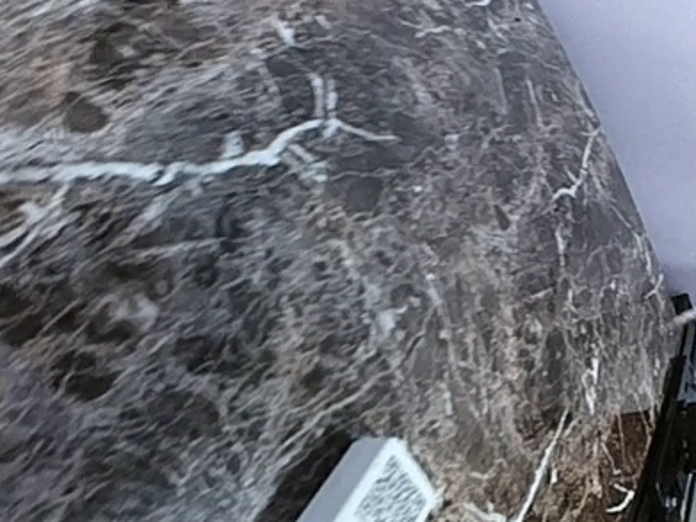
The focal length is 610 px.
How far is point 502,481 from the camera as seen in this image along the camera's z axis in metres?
0.287

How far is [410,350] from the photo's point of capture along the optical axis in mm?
262

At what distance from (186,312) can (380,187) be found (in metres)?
0.122

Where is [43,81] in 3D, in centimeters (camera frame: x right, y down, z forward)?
(-9.7, -6.0, 17.5)

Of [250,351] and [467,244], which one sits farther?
[467,244]

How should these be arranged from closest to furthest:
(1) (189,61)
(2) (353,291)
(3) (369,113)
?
1. (1) (189,61)
2. (2) (353,291)
3. (3) (369,113)

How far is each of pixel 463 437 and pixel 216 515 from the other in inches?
5.35

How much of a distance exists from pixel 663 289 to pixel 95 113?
57.4 cm

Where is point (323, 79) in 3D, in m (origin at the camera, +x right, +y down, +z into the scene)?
(-0.011, -0.084, 0.274)

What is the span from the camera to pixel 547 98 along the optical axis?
47.2 centimetres

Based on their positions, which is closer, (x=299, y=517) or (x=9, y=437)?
(x=9, y=437)

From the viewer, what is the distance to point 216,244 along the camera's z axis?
0.206 metres

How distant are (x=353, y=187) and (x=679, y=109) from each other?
1.547ft

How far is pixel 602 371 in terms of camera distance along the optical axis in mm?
407

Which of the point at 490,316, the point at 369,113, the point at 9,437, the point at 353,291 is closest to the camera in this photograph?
the point at 9,437

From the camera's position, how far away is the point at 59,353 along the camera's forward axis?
15.7 cm

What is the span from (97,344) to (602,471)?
0.343 metres

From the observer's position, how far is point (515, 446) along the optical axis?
0.302 meters

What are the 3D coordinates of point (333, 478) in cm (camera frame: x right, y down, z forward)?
(-0.5, 7.6, 20.6)

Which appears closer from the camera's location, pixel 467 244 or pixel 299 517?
pixel 299 517

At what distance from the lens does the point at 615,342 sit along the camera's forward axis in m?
0.439

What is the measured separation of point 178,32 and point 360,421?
16.7cm

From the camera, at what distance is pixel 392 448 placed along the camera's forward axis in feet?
0.685
